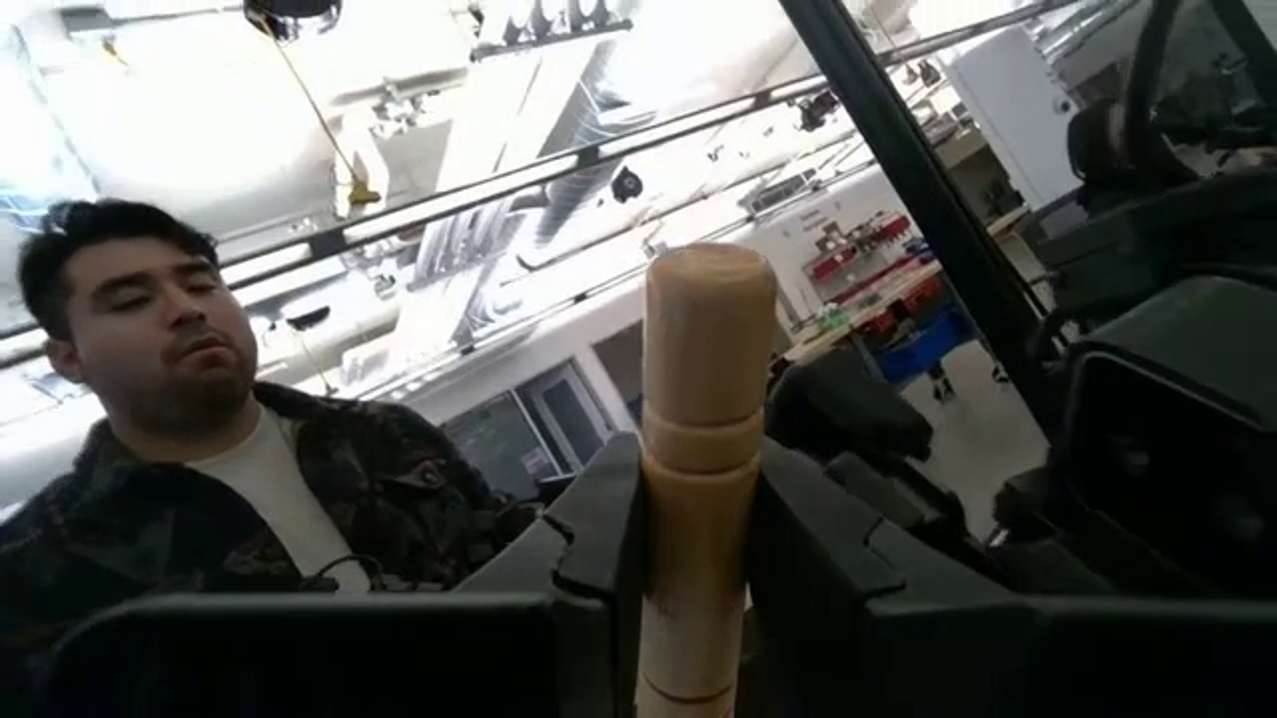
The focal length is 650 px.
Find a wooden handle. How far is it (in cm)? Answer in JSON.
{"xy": [711, 280], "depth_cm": 7.6}
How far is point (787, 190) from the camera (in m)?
5.15
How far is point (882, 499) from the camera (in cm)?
14.8
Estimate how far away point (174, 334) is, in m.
0.56
